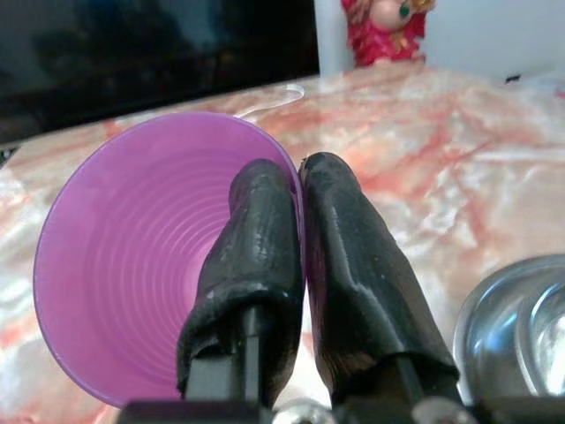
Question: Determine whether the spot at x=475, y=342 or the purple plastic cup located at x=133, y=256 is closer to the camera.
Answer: the purple plastic cup located at x=133, y=256

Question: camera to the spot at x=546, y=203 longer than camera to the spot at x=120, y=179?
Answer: yes

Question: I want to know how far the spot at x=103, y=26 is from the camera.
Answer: 38.4in

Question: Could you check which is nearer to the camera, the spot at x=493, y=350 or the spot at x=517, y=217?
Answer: the spot at x=493, y=350

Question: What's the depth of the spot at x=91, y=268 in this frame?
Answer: 4.2in

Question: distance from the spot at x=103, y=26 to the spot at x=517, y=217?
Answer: 42.8in

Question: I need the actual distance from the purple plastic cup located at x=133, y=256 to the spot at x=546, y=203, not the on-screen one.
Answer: 13.5in

